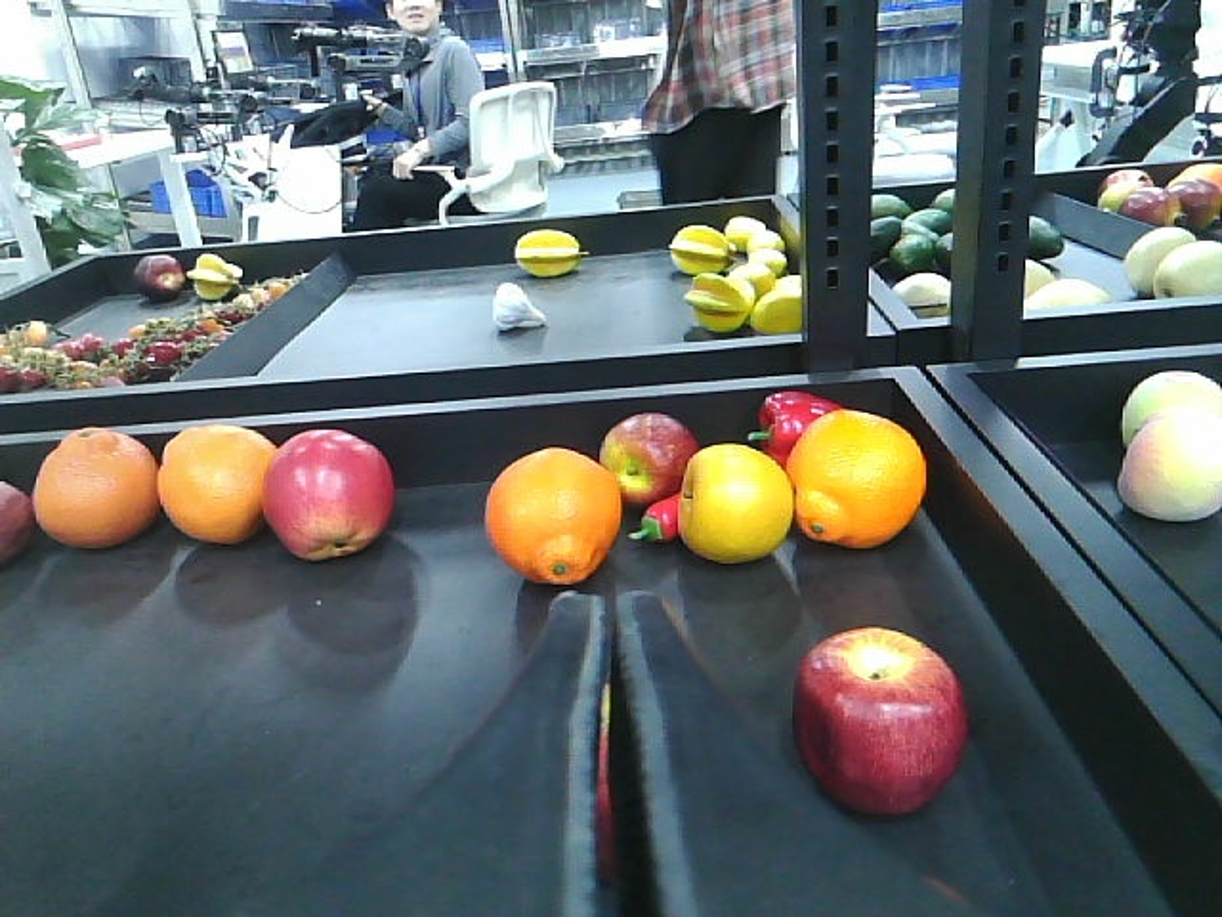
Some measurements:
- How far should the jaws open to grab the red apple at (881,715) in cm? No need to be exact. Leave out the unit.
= 8
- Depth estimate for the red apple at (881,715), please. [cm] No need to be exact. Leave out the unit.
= 43
